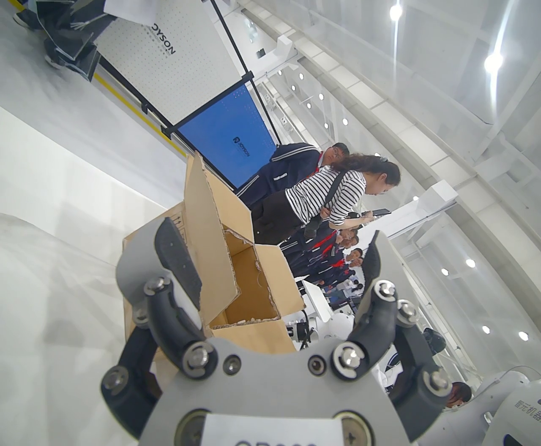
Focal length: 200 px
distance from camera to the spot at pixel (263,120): 279 cm
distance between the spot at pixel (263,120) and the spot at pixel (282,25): 535 cm
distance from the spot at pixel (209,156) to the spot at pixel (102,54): 152 cm
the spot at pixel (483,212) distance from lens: 324 cm
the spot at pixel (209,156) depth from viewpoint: 290 cm
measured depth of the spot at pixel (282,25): 569 cm
